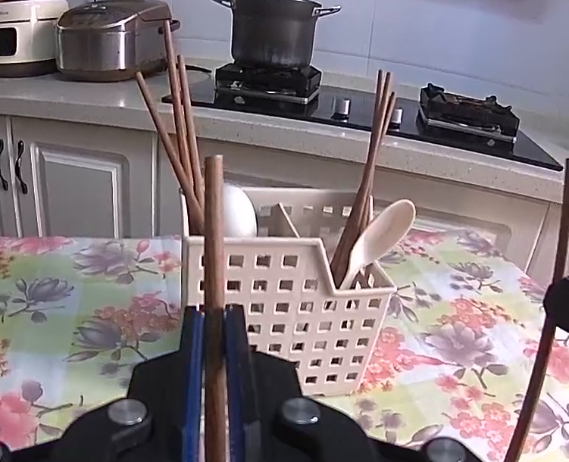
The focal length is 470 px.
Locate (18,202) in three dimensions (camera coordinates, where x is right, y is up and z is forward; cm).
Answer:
(-63.7, 6.4, 99.7)

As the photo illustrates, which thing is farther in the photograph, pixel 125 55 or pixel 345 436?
pixel 125 55

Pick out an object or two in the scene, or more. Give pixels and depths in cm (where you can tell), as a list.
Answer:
- pot [274,26]: 93.2 cm
- white perforated utensil basket [278,307]: 31.1 cm
- rice cooker [111,42]: 99.7 cm
- stove [369,110]
- small white appliance [20,38]: 103.9 cm

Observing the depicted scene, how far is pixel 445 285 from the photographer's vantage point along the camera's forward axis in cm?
55.6

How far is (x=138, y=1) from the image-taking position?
106.6 cm

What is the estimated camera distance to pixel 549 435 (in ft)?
1.107

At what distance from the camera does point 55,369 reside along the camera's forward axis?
0.341 m

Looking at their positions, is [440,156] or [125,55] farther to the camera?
[125,55]

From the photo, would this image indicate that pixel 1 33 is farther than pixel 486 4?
No

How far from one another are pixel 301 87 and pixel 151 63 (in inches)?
17.29

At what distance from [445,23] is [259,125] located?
29.55 inches

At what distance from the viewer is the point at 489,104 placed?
97.0 centimetres

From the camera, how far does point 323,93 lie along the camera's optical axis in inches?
44.01

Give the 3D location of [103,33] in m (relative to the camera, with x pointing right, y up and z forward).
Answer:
(-0.423, 0.474, 0.988)

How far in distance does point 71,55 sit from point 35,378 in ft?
3.050

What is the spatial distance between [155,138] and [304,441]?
0.851 metres

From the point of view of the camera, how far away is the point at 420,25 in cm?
119.0

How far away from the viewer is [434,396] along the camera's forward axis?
0.379 meters
